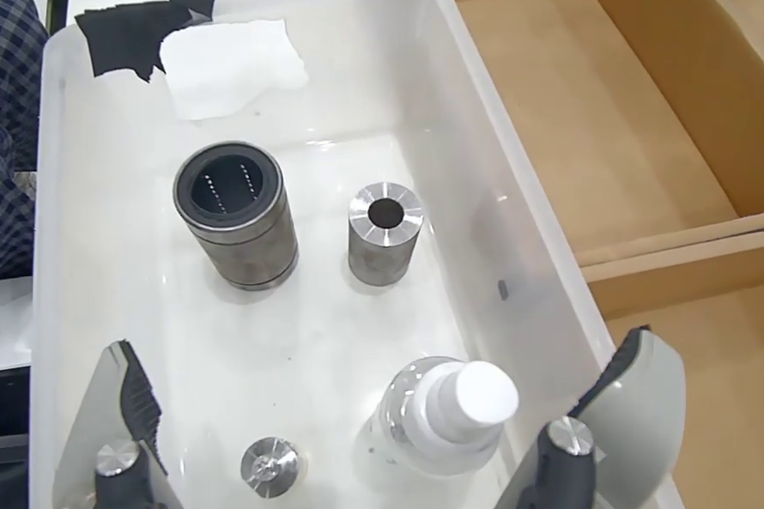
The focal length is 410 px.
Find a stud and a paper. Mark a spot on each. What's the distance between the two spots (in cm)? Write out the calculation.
Stud: at (269, 464), depth ≈ 17.5 cm
Paper: at (228, 70), depth ≈ 22.2 cm
Offset in the image plane ≈ 20.1 cm
Depth offset = 22.2 − 17.5 = 4.7 cm
Straight-line distance = √(offset in the image plane² + depth offset²) = √(20.1² + 4.7²) = 20.6 cm
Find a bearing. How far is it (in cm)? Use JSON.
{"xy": [237, 224], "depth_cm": 18.4}
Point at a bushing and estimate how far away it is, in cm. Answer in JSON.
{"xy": [382, 233], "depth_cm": 20.5}
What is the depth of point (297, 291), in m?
0.249
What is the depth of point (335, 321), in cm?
24.4
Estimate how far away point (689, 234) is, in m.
0.188
